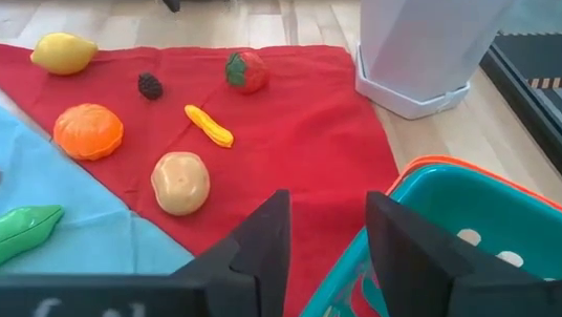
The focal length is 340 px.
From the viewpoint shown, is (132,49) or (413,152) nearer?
(413,152)

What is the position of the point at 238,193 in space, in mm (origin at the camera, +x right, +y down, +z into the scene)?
(-35, 29, 286)

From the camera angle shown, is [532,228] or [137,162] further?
[137,162]

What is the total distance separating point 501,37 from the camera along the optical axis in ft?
6.615

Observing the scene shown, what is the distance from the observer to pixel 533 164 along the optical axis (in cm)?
32.0

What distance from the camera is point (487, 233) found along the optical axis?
21.3 cm

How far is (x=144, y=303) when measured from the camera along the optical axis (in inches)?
1.37

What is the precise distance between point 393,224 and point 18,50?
1.532 ft

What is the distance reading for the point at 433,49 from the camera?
0.292 m

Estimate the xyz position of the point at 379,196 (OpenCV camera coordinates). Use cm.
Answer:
(2.9, 1.1, 10.1)

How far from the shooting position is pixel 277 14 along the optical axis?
0.478 m

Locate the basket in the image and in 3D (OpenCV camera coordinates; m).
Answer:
(481, 231), at (0.130, 0.047, 0.214)

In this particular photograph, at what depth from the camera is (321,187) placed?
0.957 ft

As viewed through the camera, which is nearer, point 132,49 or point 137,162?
point 137,162

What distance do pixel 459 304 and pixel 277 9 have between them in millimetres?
494

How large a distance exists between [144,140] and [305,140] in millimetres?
151

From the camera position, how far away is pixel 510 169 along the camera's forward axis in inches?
12.42

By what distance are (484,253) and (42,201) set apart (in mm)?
315
